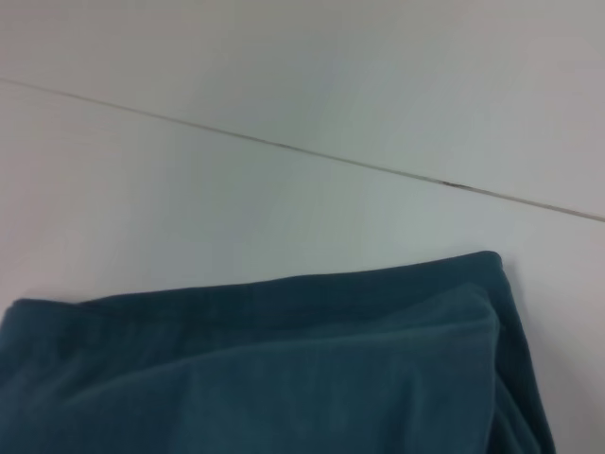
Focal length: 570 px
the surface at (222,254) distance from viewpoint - 33.2 centimetres.
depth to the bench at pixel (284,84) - 40.4 centimetres.
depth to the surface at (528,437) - 25.3 centimetres.
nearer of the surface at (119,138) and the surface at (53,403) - The surface at (53,403).
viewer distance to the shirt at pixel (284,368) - 28.4 centimetres.
